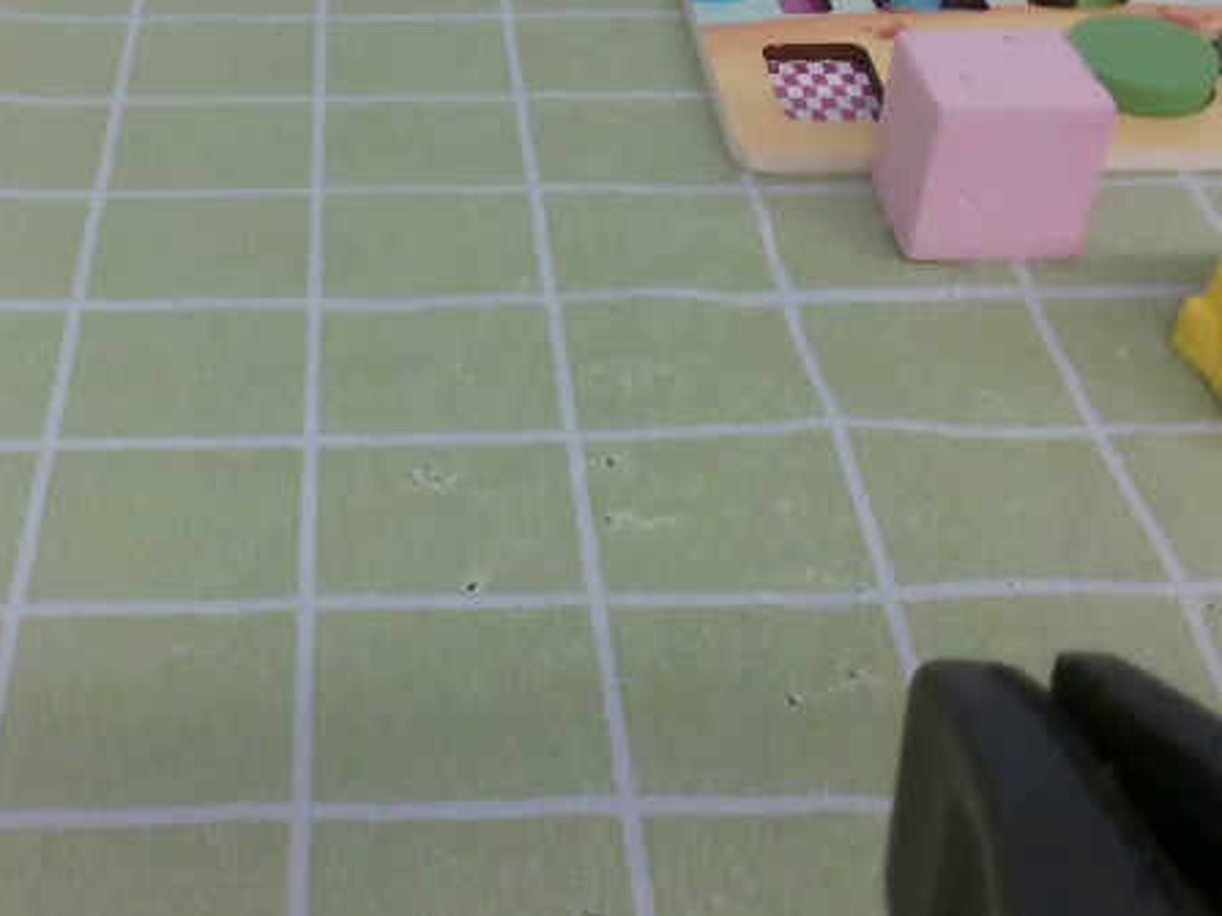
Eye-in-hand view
Someone faces the lens and wants the pink cube located at x=996, y=124. Starting from the yellow duck, which way should they reach, their right or left?
a. right b. left
a
Is it wrong to say the yellow duck isn't to the right of the pink cube located at x=996, y=124?
a. yes b. no
a
